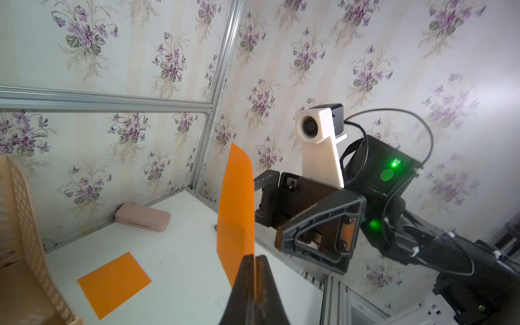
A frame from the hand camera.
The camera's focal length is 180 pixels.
| the pink case real width | 6.9 centimetres |
